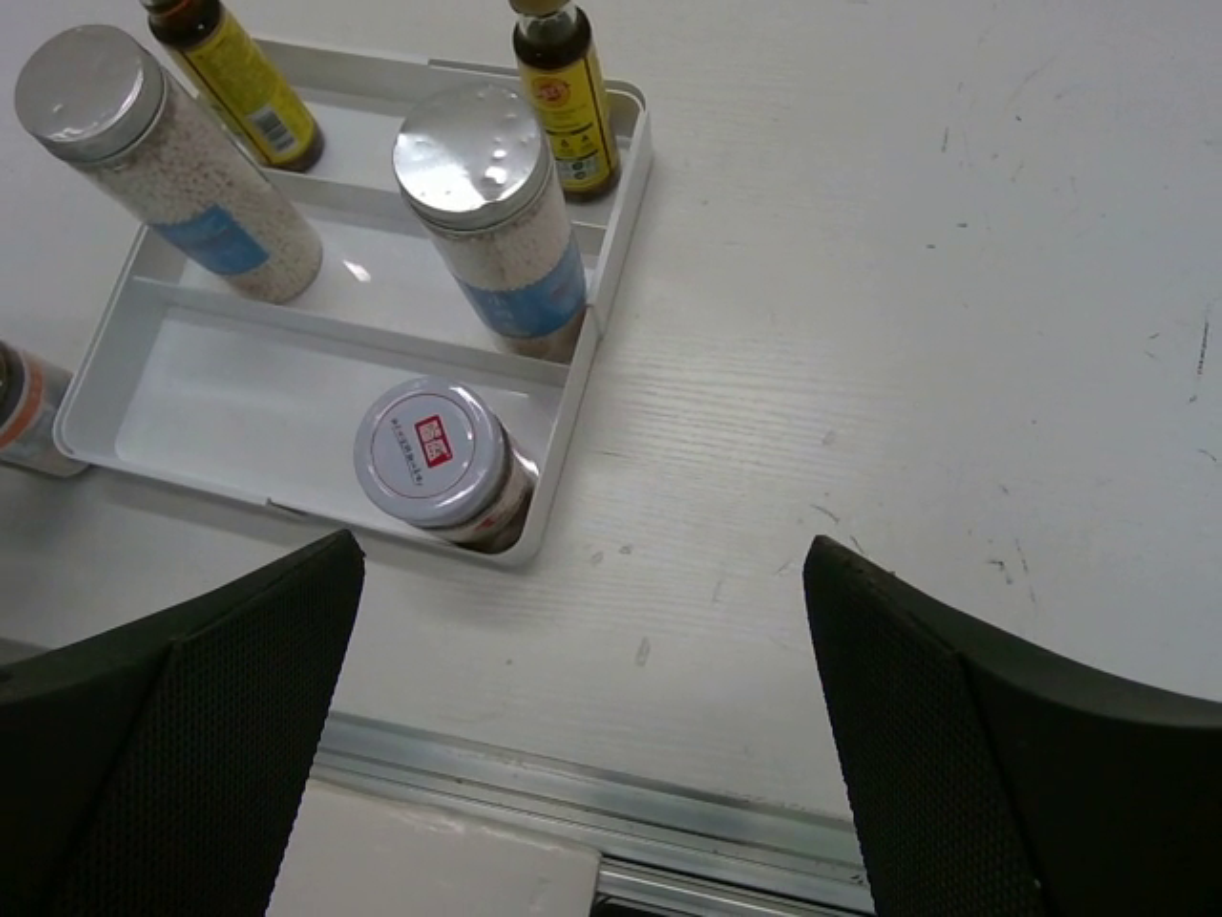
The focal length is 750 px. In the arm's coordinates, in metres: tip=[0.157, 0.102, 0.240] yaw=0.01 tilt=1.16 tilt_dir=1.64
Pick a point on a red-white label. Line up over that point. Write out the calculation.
Red-white label: at (430, 430)
Going straight down, the gripper lands at: (660, 628)
Offset right in the picture ≈ -0.086 m
Offset up in the picture ≈ 0.074 m
Picture right, in the arm's axes = (cos(yaw), sin(yaw)) = (cos(0.01), sin(0.01)) = (1.000, 0.010)
Picture up, in the arm's axes = (-sin(yaw), cos(yaw)) = (-0.010, 1.000)
Move = offset right × picture right + offset up × picture up = -0.086 × (1.000, 0.010) + 0.074 × (-0.010, 1.000) = (-0.087, 0.073) m
Target = tip + move = (0.157, 0.102) + (-0.087, 0.073) = (0.070, 0.175) m
Distance to move = √((-0.087)² + 0.073²) = 0.114 m
Lined up before the move (within 0.02 m)? 0.114 ≥ 0.02, so no
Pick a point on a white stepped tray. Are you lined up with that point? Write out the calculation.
White stepped tray: at (205, 390)
Going straight down, the gripper lands at: (660, 628)
Offset right in the picture ≈ -0.262 m
Offset up in the picture ≈ 0.136 m
Picture right, in the arm's axes = (cos(yaw), sin(yaw)) = (cos(0.01), sin(0.01)) = (1.000, 0.010)
Picture up, in the arm's axes = (-sin(yaw), cos(yaw)) = (-0.010, 1.000)
Move = offset right × picture right + offset up × picture up = -0.262 × (1.000, 0.010) + 0.136 × (-0.010, 1.000) = (-0.263, 0.133) m
Target = tip + move = (0.157, 0.102) + (-0.263, 0.133) = (-0.106, 0.235) m
Distance to move = √((-0.263)² + 0.133²) = 0.295 m
Lined up (within 0.02 m)? 0.295 ≥ 0.02, so no
